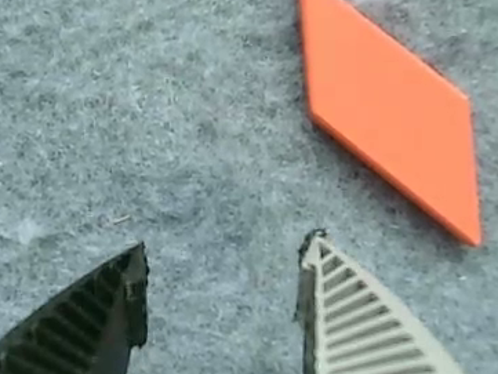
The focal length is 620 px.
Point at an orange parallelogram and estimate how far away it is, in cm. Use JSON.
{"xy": [389, 102], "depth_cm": 14.3}
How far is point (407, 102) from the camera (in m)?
0.142
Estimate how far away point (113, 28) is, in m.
0.159
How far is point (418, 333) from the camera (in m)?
0.097
